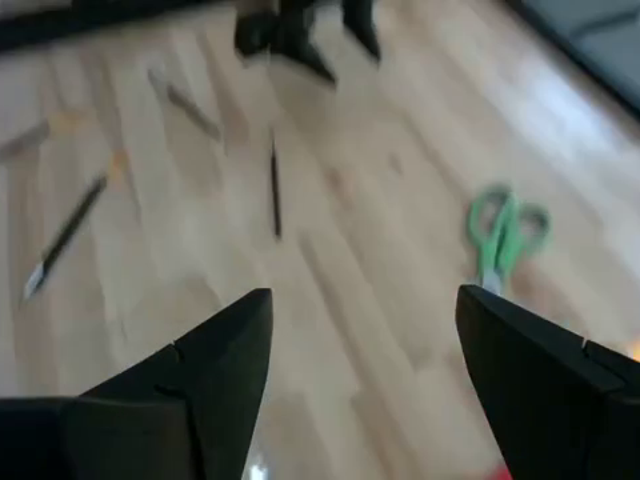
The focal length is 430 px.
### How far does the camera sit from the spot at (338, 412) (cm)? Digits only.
32.6

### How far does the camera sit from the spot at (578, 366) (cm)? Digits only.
6.4

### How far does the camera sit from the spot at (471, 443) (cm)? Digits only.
31.1

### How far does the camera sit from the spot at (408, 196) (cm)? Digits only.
43.2

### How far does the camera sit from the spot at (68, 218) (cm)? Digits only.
43.3

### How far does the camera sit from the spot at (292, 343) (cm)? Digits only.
35.6

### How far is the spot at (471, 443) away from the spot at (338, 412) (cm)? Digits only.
9.9

